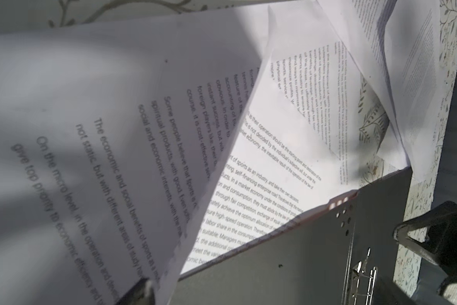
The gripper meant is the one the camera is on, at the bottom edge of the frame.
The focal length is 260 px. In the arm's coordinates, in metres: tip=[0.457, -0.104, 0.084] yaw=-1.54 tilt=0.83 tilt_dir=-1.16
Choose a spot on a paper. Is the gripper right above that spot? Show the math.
Paper: pixel (411, 30)
Spot straight below the gripper: (170, 227)
Error right in the picture ≈ 0.362 m
Error up in the picture ≈ 0.143 m
Picture right, in the arm's axes = (cos(yaw), sin(yaw)) = (cos(-1.54), sin(-1.54)) = (0.031, -1.000)
Picture up, in the arm's axes = (-sin(yaw), cos(yaw)) = (1.000, 0.031)
Move = error right · picture right + error up · picture up = 0.362 · (0.031, -1.000) + 0.143 · (1.000, 0.031) = (0.154, -0.358) m
New position = tip + move = (0.457, -0.104) + (0.154, -0.358) = (0.611, -0.462) m
Length of the move = √(0.154² + (-0.358)²) = 0.390 m
Lined up (within 0.02 m)? 0.390 ≥ 0.02, so no
